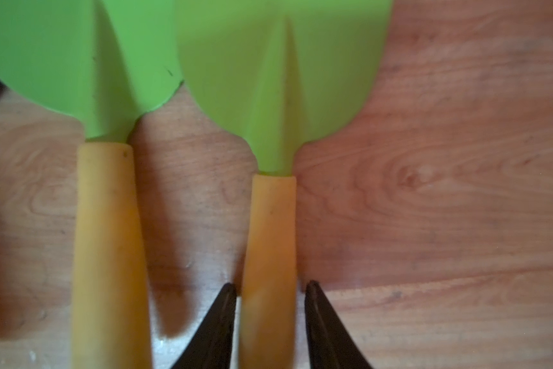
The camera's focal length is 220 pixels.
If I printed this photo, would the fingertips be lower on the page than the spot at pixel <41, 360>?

No.

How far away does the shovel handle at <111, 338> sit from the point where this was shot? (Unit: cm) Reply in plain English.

Looking through the camera, the shovel handle at <111, 338> is about 7.3 cm away.

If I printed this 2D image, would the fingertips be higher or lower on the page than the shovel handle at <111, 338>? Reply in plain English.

The fingertips are higher in the 2D image.

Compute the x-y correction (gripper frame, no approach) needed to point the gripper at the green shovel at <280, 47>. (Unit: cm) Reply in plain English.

The alignment correction needed for the green shovel at <280, 47> in the gripper's frame is 0.3 cm to the right and 9.1 cm up.

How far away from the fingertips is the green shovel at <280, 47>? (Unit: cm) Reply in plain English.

The distance separating the green shovel at <280, 47> from the fingertips is 9.5 cm.

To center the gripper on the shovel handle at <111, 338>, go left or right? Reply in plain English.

To reach the shovel handle at <111, 338>, the hand has to go left.

